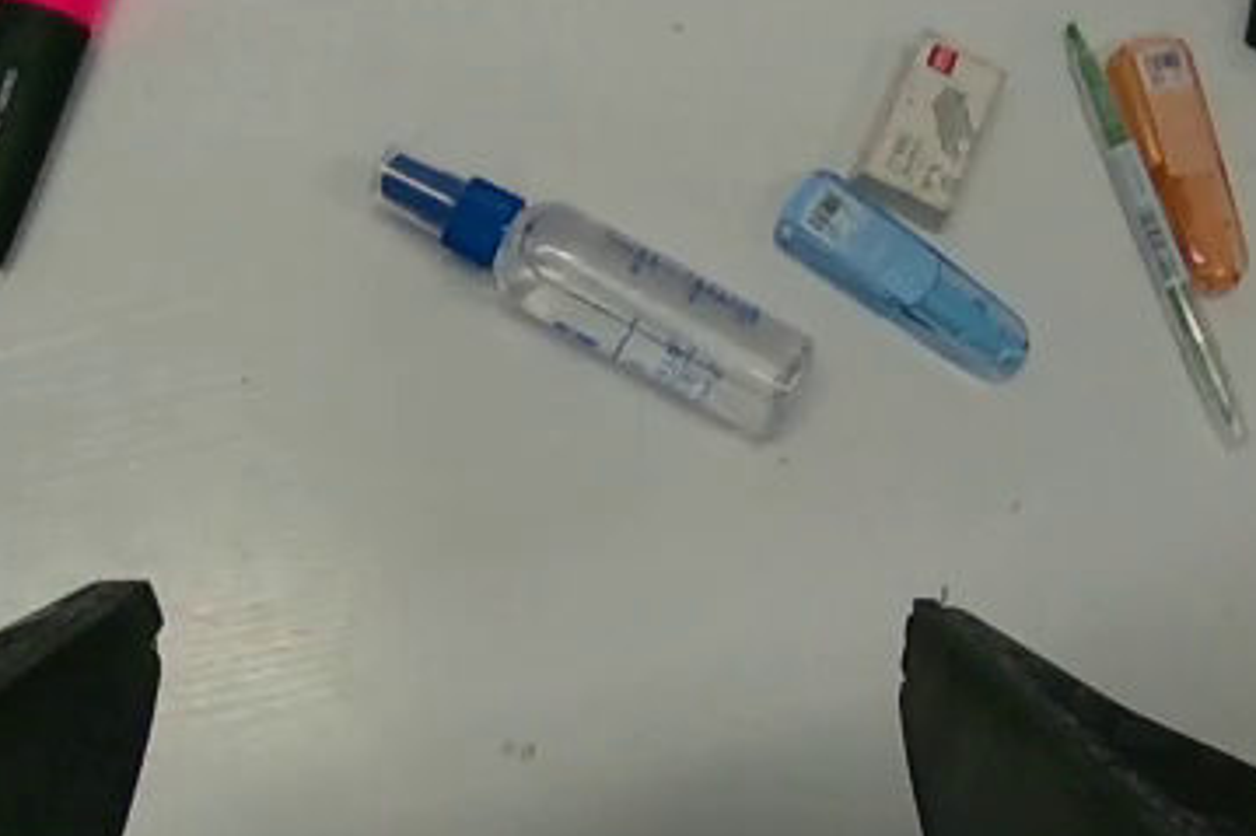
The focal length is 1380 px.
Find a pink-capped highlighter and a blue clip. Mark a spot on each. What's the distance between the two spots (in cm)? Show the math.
Pink-capped highlighter: pixel (19, 82), depth ≈ 36.9 cm
Blue clip: pixel (900, 274), depth ≈ 40.4 cm
Offset across the image ≈ 25.0 cm
Depth offset = 40.4 - 36.9 = 3.5 cm
Distance = sqrt(offset across the image^2 + depth offset^2) = sqrt(25.0^2 + 3.5^2) = 25.2 cm
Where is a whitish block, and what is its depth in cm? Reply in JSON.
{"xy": [935, 124], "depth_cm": 41.1}
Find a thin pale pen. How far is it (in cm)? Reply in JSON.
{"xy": [1152, 232], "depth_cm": 42.8}
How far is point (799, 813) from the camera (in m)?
0.379
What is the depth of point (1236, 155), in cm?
44.6
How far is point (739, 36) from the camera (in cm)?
42.4
